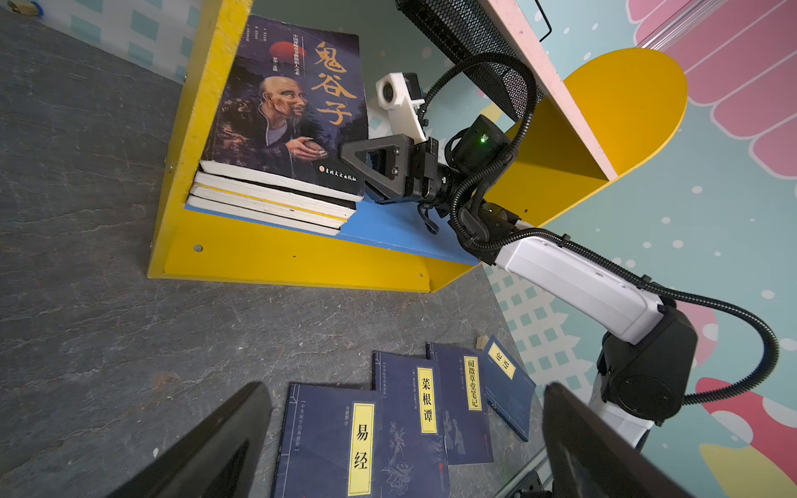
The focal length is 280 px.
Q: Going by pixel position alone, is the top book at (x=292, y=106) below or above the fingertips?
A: In the photo, the top book at (x=292, y=106) is above the fingertips.
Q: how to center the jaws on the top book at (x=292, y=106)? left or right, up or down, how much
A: Relative to where the gripper currently aims, the top book at (x=292, y=106) lies 10.8 cm left and 7.5 cm up.
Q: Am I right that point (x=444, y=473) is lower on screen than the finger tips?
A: Yes.
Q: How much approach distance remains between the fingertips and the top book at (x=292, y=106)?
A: The approach depth from the fingertips to the top book at (x=292, y=106) is about 24.5 cm.
